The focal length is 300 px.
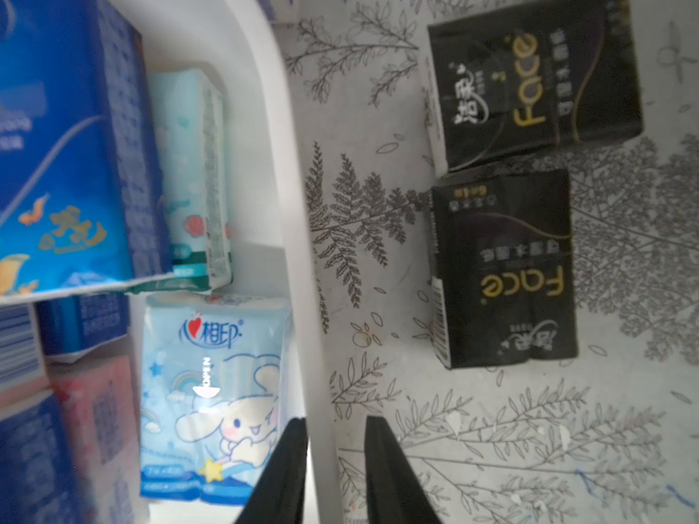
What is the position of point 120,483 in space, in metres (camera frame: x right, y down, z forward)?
(-0.099, 0.089, 0.125)

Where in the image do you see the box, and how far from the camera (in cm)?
(282, 133), 6.5 cm

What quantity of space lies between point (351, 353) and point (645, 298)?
0.121m

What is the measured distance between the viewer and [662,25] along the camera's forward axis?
11.9 centimetres

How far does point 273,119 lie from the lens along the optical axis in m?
0.065

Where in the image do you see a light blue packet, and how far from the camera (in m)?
(212, 398), 0.105 m

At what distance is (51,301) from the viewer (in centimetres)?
10.8

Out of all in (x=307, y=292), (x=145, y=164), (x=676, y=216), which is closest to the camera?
(x=307, y=292)

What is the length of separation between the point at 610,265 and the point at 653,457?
0.078 metres

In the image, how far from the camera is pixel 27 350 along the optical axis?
99 mm

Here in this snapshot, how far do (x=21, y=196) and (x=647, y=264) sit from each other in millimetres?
209

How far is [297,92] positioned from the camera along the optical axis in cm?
12.6

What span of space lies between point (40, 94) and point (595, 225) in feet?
0.609

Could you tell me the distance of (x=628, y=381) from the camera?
5.10 inches

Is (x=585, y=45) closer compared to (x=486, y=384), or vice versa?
(x=585, y=45)

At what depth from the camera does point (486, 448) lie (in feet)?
0.443

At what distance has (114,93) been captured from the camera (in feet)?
0.266

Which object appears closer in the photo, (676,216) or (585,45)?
(585,45)

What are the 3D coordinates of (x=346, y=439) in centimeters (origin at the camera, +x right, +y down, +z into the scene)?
(-0.2, 7.6, 13.8)
